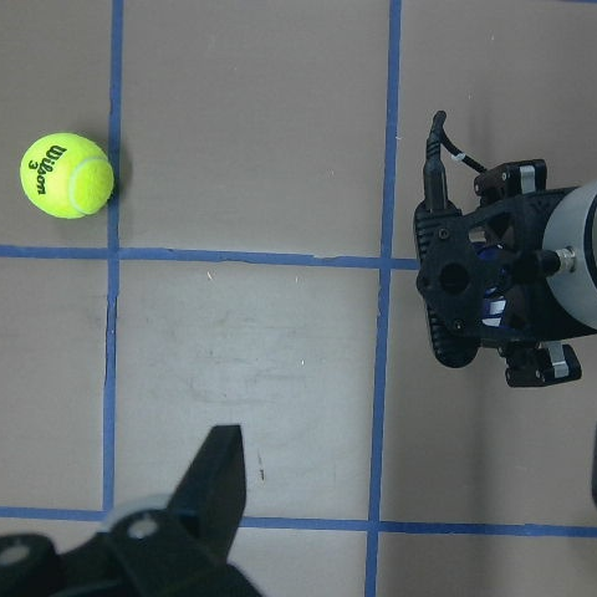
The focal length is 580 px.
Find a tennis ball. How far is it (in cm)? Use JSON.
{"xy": [65, 171], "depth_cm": 44.8}
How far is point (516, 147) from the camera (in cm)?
50.9
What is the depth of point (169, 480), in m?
0.520
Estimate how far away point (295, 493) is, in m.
0.522
